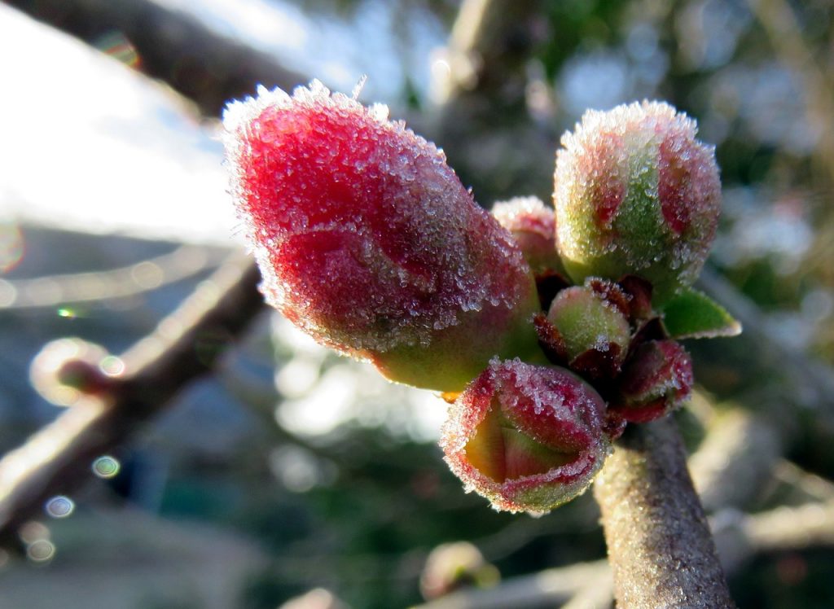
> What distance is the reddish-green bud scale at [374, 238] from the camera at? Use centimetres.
3.6 cm
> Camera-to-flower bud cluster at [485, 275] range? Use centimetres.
3.8 cm
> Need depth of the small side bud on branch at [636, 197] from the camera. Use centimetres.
4.0 cm
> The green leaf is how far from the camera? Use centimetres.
4.4 cm
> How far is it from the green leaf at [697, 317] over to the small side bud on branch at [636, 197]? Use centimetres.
0.8 cm
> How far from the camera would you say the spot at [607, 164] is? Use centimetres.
3.9 cm
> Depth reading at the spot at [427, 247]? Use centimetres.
3.6 cm
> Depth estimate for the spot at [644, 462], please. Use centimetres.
4.1 cm
